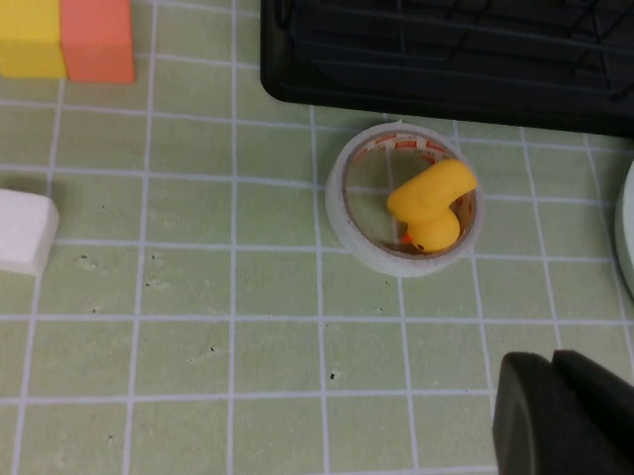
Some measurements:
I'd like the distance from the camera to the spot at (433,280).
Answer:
About 36.7 cm.
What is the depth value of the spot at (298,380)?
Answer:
Somewhere near 32.7 cm.
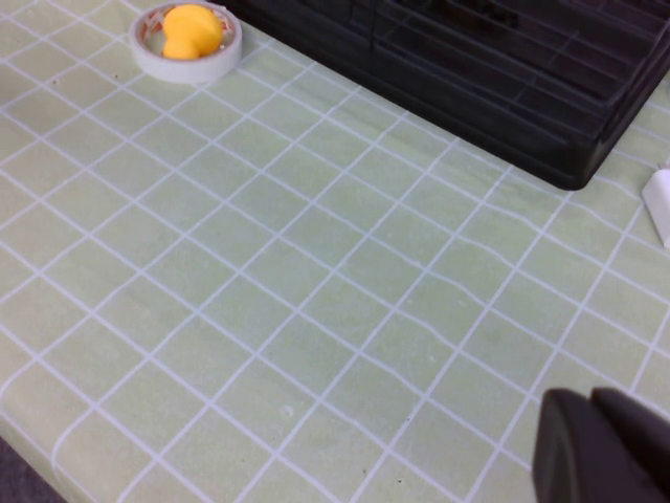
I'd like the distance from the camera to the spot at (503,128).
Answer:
About 48.2 cm.
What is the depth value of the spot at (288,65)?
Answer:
Somewhere near 54.5 cm.
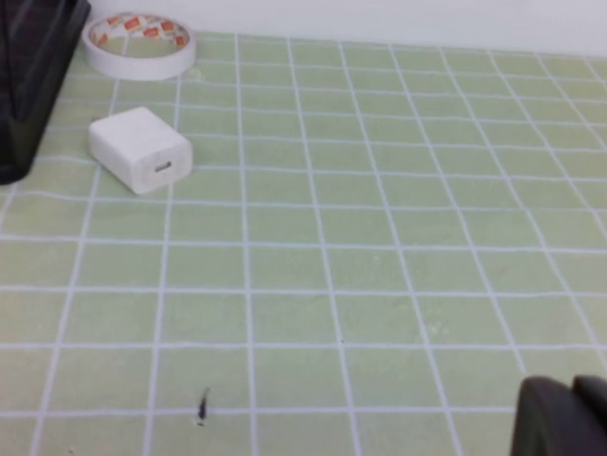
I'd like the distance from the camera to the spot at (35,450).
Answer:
About 29.8 cm.
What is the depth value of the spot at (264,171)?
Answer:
Somewhere near 48.0 cm.
